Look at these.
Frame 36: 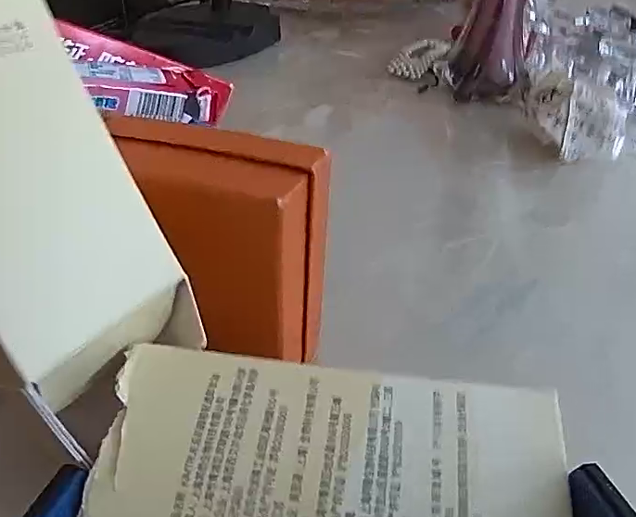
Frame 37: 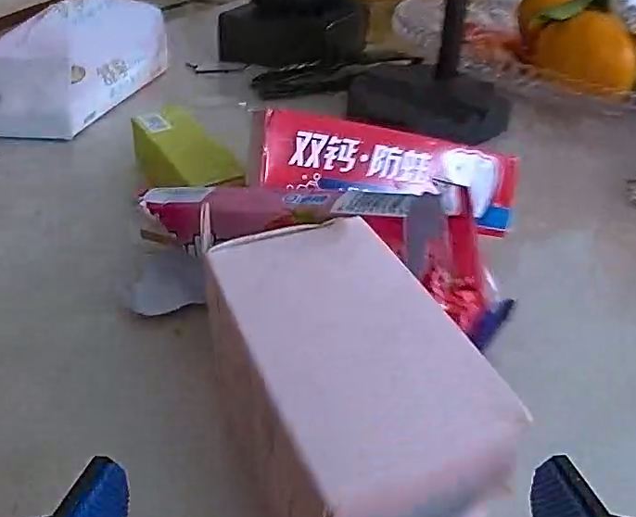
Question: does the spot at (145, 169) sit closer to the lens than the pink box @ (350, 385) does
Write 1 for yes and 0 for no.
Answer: 0

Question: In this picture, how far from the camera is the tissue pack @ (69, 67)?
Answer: 0.313 m

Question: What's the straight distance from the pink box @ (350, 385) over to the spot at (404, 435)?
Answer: 0.015 m

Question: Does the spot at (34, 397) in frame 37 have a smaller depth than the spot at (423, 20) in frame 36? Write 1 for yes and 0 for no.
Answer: 1

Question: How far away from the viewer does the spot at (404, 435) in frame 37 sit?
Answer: 0.095 m

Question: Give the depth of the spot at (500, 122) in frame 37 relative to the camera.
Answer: 0.354 m

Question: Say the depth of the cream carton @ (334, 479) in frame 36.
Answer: 0.099 m

